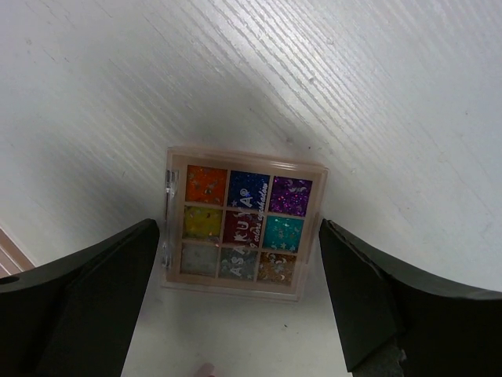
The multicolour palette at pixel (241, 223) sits 3 millimetres from the gripper's fingertips.
